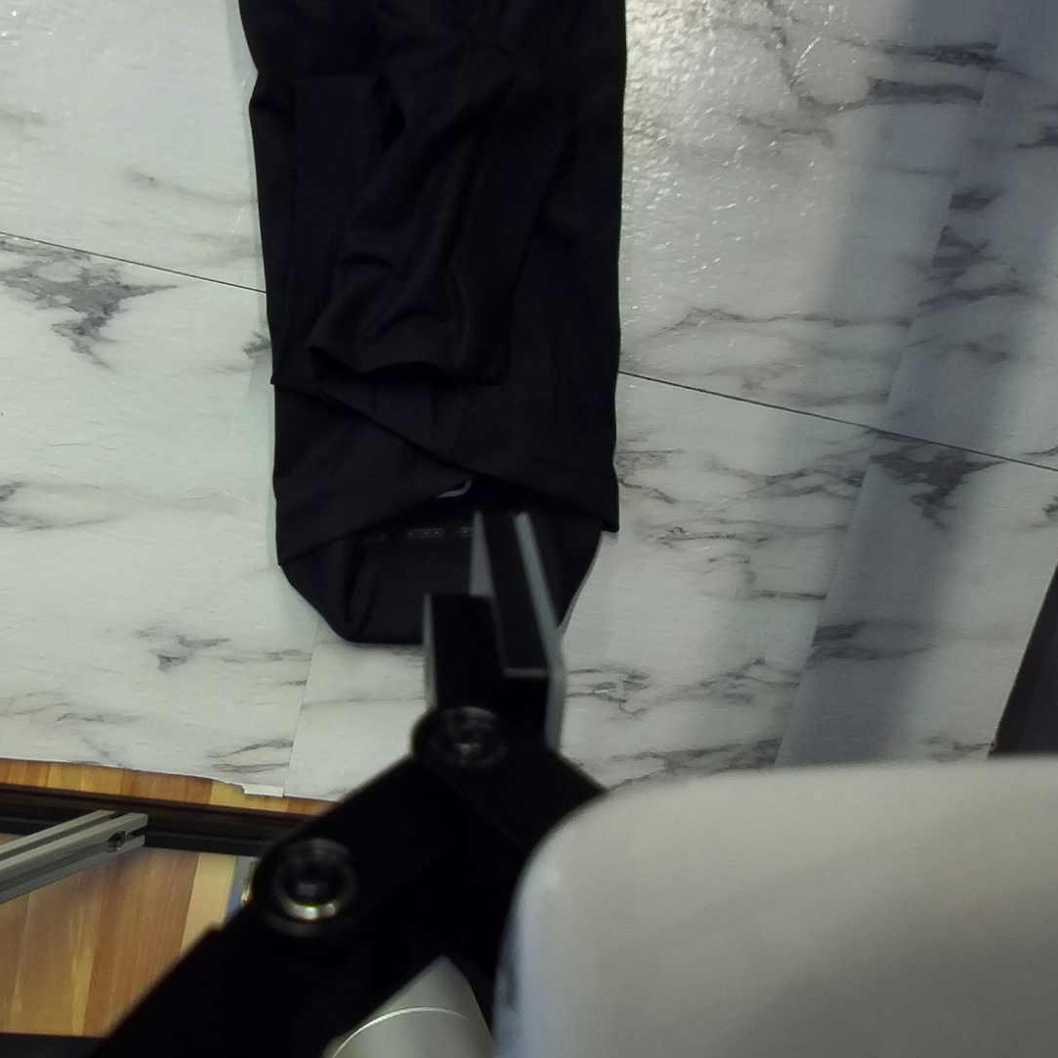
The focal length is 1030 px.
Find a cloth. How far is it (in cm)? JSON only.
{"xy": [436, 104], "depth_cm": 48.0}
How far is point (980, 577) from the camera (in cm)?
65.2
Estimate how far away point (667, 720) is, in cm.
63.5
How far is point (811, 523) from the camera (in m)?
0.62
